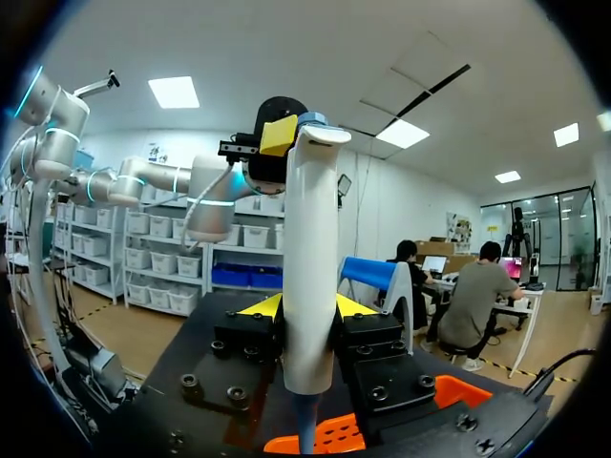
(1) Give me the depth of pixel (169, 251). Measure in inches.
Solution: 85.7 in from the camera.
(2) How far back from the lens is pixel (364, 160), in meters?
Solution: Close to 3.252 m.
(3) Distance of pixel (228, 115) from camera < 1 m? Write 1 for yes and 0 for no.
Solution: 0
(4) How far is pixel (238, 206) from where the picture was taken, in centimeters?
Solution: The camera is 219.8 cm from pixel (238, 206).
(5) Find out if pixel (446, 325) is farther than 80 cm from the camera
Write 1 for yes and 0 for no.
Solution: 1
